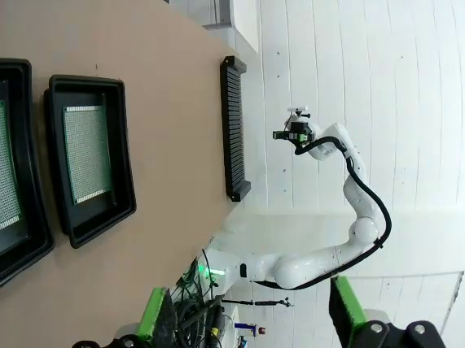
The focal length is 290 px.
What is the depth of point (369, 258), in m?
2.209
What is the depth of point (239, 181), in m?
1.037
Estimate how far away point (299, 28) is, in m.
1.905
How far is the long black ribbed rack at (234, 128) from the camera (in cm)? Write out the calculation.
Physical size ≈ 48.0 cm
Edge pixels: (232, 56), (238, 201)
Apparent size = √((238 - 232)² + (201 - 56)²) = 145 px
Depth = focal length · physical size / apparent size = 290 · 48.0 / 145 = 96.0 cm
